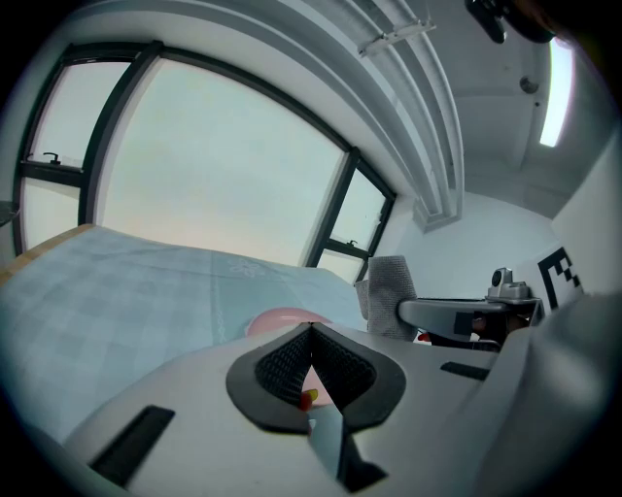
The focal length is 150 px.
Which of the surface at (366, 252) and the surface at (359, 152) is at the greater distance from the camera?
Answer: surface at (366, 252)
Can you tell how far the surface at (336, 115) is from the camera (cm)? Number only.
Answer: 79.6
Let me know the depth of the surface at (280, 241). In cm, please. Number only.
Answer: 112.7
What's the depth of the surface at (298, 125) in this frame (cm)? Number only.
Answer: 87.9
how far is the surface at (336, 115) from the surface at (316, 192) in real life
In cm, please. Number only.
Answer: 59.3
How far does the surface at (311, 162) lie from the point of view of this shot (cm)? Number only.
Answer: 103.7
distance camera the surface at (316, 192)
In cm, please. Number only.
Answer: 115.0
